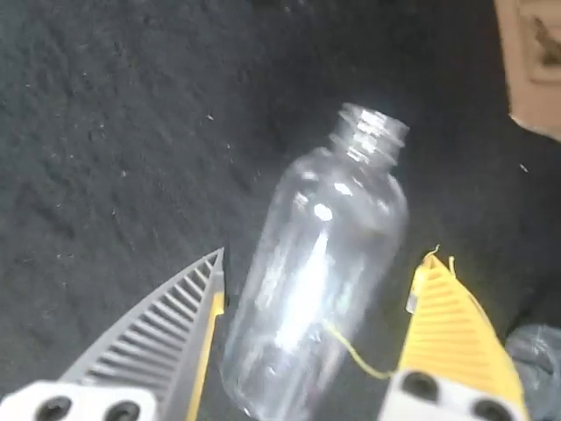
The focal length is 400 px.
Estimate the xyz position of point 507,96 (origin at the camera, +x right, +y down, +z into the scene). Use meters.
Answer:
(0.079, -0.036, 0.134)

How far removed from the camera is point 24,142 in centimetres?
15.5

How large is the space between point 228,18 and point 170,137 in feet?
0.15

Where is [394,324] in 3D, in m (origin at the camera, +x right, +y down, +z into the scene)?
(0.052, 0.050, 0.166)

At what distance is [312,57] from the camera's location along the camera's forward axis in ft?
0.45

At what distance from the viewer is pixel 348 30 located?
133 mm

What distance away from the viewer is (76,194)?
15.9 centimetres

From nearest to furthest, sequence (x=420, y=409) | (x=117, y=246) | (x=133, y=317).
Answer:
(x=420, y=409) → (x=133, y=317) → (x=117, y=246)

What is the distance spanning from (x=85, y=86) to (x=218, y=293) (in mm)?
92

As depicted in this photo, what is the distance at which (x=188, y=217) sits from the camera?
158mm

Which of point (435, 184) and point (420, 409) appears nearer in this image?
point (420, 409)

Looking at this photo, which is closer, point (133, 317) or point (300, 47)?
point (133, 317)

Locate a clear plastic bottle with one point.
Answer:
(337,202)

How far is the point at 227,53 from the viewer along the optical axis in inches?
5.44

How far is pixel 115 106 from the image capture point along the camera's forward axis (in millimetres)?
147

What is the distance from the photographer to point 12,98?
0.15 meters

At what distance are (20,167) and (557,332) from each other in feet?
0.72
